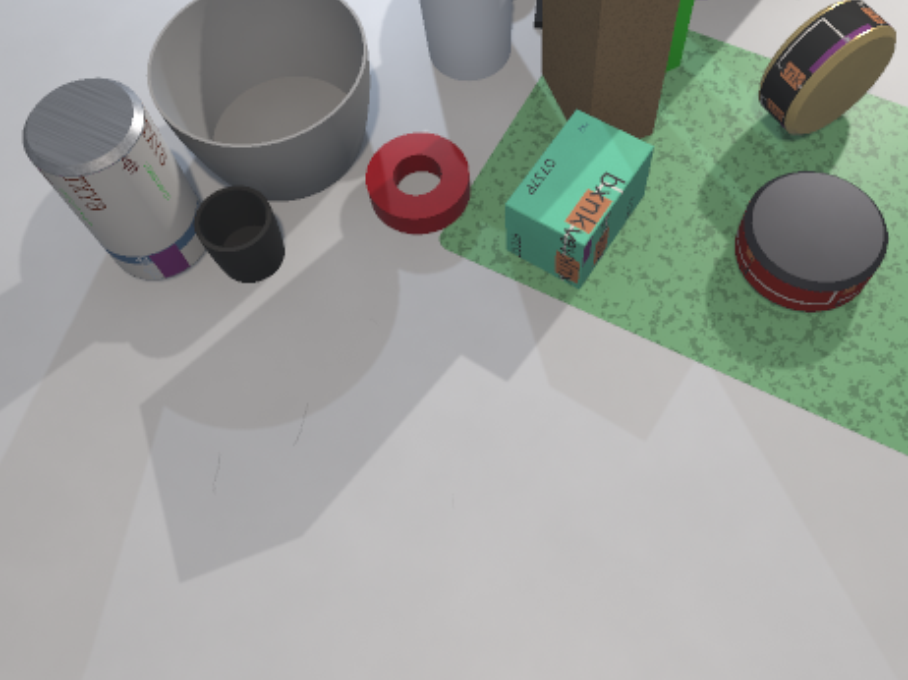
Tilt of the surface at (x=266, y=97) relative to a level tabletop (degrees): 0°
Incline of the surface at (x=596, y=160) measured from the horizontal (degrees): 0°
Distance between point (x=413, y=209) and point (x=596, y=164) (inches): 4.7 inches
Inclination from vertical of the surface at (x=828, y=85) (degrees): 1°
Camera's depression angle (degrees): 65°
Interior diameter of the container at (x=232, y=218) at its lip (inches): 1.6 inches
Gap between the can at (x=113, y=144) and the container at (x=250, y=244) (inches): 0.2 inches
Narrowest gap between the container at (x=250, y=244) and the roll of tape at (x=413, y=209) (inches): 2.4 inches
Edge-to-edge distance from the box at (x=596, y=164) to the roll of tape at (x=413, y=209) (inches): 1.6 inches
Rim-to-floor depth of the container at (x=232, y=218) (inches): 1.5 inches
